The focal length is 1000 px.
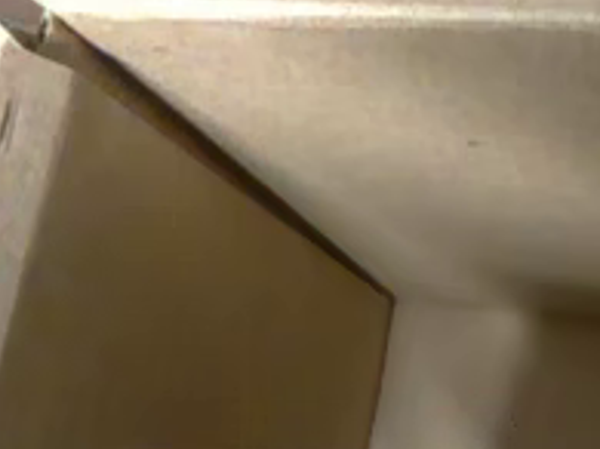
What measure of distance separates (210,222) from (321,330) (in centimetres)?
3.9

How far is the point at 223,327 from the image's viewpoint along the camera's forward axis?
0.133 metres

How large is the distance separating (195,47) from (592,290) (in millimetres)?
78

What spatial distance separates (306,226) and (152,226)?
3.9cm

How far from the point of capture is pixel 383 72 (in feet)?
0.321

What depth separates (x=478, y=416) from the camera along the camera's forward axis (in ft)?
0.568

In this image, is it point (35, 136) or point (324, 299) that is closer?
point (35, 136)

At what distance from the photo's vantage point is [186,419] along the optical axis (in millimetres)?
126

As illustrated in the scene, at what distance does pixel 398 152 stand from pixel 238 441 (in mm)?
49

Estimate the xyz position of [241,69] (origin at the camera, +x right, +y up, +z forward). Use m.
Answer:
(-0.005, 0.015, 0.104)

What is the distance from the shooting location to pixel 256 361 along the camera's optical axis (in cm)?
14.2

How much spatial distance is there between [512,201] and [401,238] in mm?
27

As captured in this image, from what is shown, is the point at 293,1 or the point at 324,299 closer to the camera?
the point at 293,1

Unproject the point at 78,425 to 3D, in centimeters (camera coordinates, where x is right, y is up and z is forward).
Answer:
(-2.2, -2.1, 10.8)

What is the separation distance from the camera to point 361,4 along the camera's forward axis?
3.60 inches

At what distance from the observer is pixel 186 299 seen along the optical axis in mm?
124

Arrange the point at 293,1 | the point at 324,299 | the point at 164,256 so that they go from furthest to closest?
the point at 324,299 → the point at 164,256 → the point at 293,1

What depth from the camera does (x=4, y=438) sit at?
3.90 inches

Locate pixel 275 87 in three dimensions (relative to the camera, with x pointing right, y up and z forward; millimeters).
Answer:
(-2, 14, 107)

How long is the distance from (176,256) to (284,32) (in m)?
0.036

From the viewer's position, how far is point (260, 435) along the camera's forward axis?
145 millimetres

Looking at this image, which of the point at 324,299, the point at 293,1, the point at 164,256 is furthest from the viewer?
the point at 324,299
